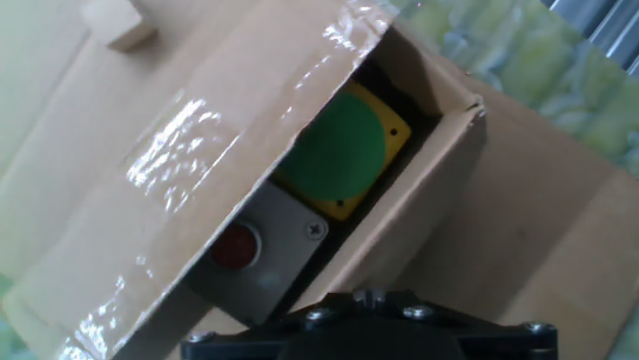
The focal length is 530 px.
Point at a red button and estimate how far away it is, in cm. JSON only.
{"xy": [233, 252], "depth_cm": 26.9}
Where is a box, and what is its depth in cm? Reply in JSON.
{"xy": [173, 120], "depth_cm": 21.8}
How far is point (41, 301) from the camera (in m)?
0.209
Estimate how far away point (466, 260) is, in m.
0.380
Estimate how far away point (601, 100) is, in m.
0.395
